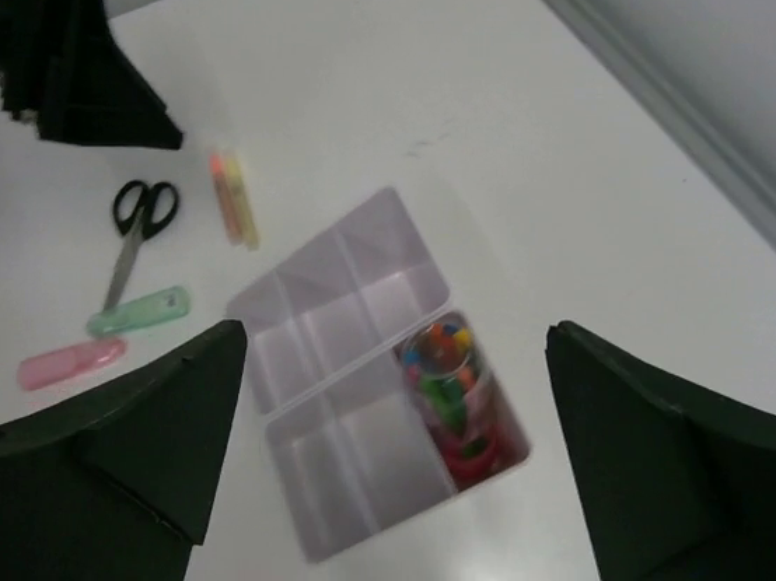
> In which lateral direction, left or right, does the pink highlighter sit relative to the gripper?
Relative to my fingers, the pink highlighter is on my left.
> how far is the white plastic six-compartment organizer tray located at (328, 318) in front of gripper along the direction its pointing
Measured along the approach axis, the fingertips are short of the white plastic six-compartment organizer tray by 185 mm.
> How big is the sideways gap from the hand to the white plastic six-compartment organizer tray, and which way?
To be in line with the white plastic six-compartment organizer tray, the fingertips should slide 61 mm to the left.
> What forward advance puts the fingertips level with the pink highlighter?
The forward offset of the pink highlighter from the gripper's fingertips along the tool axis is 145 mm.
